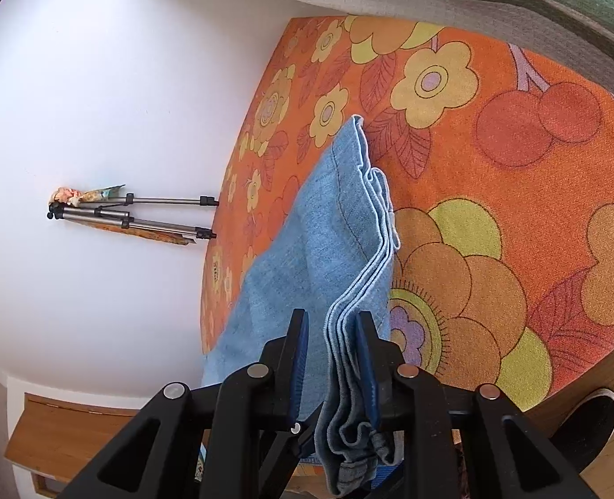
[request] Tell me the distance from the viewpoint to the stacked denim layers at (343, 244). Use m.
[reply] 0.167
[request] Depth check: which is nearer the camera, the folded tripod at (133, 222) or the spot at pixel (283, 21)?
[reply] spot at pixel (283, 21)
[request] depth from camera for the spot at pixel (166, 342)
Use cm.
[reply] 115.2
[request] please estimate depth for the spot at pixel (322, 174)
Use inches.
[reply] 7.6
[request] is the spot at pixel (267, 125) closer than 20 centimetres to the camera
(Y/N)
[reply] N
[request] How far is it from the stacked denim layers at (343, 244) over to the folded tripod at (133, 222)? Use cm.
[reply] 63.6
